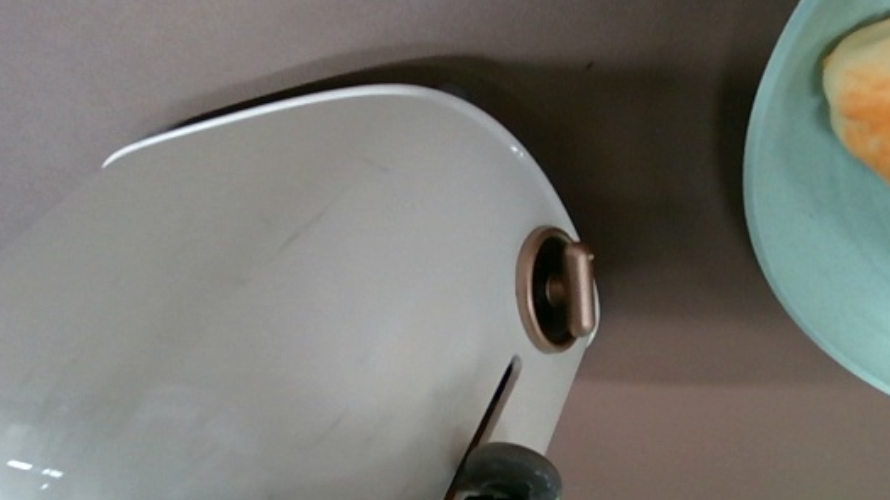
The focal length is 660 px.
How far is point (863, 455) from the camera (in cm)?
28.3
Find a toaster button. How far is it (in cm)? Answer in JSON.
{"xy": [514, 477], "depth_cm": 14.8}
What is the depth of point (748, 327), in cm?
25.0
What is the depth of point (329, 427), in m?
0.137
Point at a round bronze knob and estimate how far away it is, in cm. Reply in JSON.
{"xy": [556, 288], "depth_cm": 20.2}
